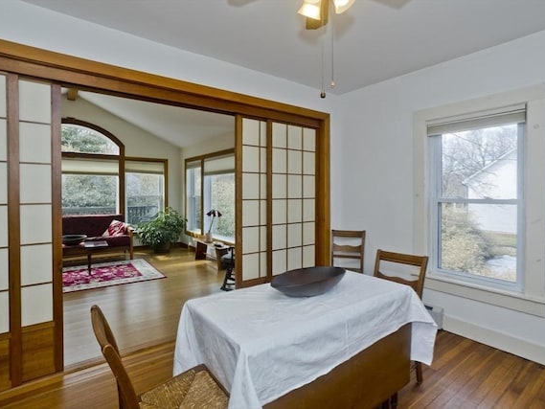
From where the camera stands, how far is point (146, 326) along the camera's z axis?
3.05m

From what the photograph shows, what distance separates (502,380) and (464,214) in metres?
1.39

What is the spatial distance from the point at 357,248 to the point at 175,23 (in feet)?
9.15

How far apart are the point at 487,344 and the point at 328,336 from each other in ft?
7.00

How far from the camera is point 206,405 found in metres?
1.18

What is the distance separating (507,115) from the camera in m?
2.44

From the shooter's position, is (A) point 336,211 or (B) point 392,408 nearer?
(B) point 392,408

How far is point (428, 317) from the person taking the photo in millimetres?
1734

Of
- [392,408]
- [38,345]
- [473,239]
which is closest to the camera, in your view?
[392,408]

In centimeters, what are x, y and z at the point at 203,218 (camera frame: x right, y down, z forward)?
(-159, 33, 696)

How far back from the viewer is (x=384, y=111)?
3.31 meters

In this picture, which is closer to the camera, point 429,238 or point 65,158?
point 429,238

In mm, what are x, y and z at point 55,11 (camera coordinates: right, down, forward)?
(-1469, -1310, 2055)

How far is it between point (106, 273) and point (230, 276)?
2.25 metres

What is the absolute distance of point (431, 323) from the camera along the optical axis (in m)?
1.74

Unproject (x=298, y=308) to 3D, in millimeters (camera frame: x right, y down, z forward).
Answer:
(127, 504, 1437)

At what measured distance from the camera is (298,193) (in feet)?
11.6

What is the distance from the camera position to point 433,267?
299cm

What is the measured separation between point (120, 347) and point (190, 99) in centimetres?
224

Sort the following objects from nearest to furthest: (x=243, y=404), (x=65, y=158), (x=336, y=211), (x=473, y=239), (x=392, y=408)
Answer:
(x=243, y=404) < (x=392, y=408) < (x=473, y=239) < (x=336, y=211) < (x=65, y=158)

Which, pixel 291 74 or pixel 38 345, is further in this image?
pixel 291 74

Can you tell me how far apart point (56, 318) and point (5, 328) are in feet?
0.89

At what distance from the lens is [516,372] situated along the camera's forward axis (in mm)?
2154
